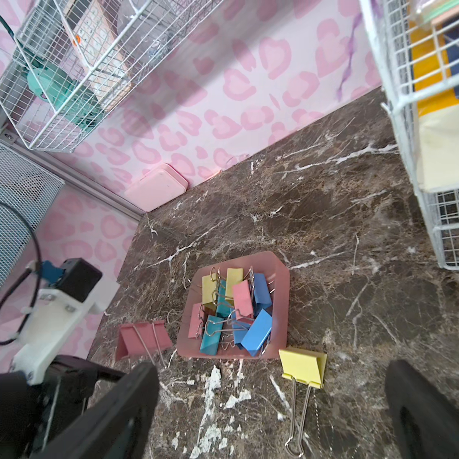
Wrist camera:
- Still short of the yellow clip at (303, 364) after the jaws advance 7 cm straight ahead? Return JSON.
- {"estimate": true}
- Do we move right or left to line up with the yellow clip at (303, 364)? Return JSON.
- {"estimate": "right"}
